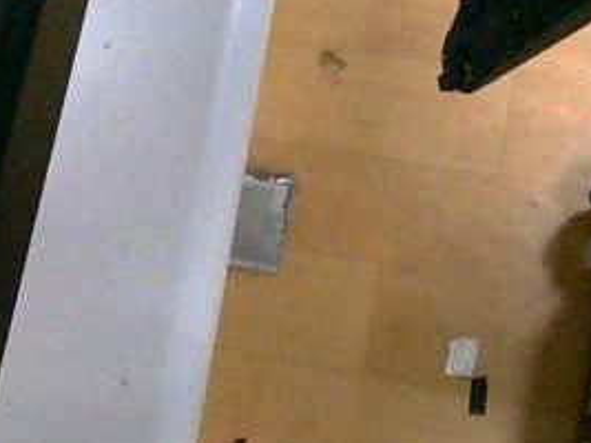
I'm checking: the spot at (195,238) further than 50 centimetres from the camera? No.
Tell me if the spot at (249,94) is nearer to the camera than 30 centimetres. Yes.
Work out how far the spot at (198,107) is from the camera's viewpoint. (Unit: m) About 0.248 metres.
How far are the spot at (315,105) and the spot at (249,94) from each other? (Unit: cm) About 79.6 centimetres.
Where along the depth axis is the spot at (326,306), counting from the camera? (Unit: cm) About 97.8 centimetres.
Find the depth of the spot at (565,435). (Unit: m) About 0.929 metres.
